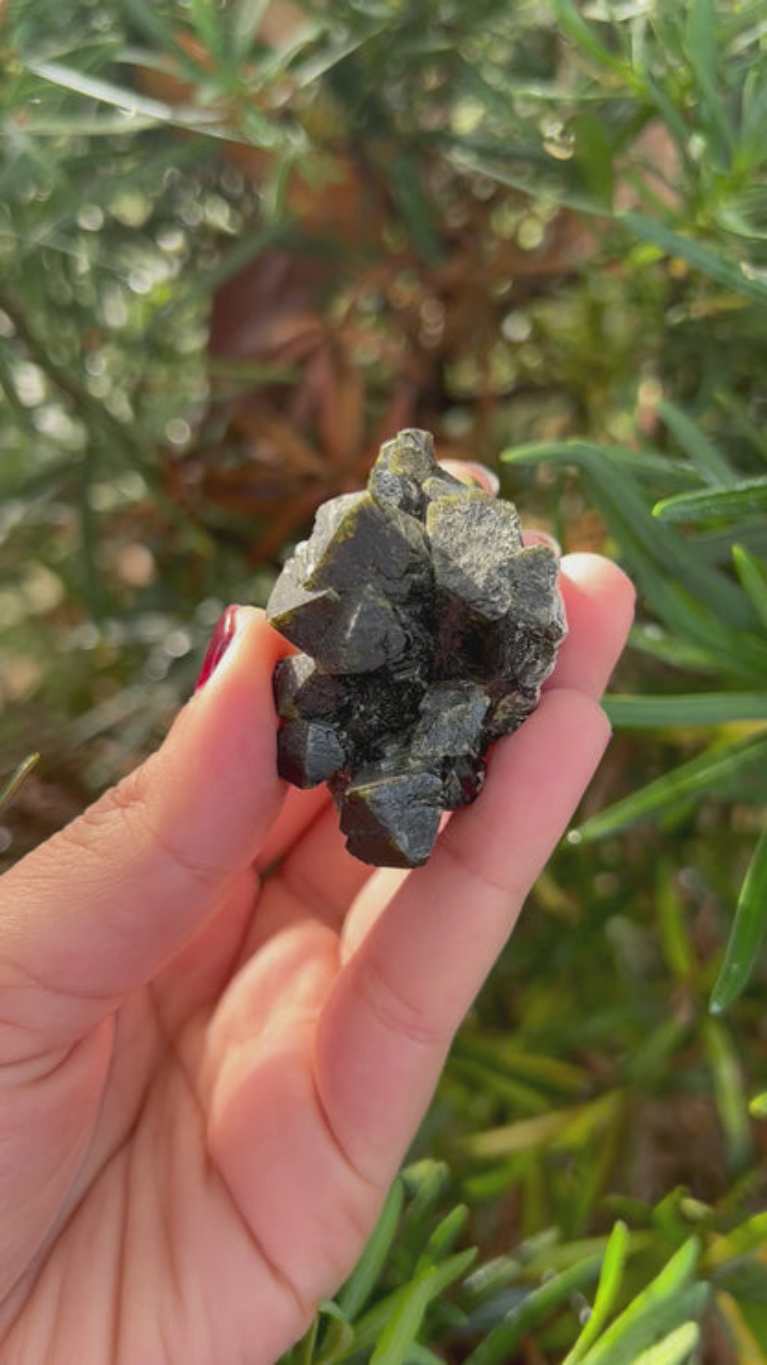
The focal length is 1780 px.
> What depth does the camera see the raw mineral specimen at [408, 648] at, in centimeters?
22.3 cm
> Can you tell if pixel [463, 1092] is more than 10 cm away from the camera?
yes
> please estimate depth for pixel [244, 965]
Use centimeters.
28.4 cm
